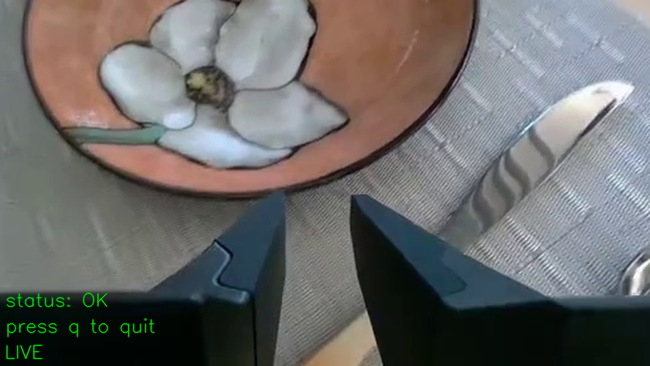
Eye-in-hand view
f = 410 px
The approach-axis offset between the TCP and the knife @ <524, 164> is six centimetres.
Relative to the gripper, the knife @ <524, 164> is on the right.
